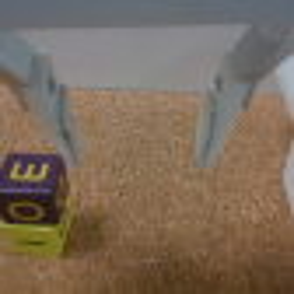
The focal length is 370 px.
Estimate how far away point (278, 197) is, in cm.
30.8
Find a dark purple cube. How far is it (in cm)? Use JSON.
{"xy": [33, 187], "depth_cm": 22.2}
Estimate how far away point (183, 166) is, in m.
0.331
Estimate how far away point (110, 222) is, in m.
0.286
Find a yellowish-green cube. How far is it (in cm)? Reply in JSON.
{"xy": [36, 239], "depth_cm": 25.2}
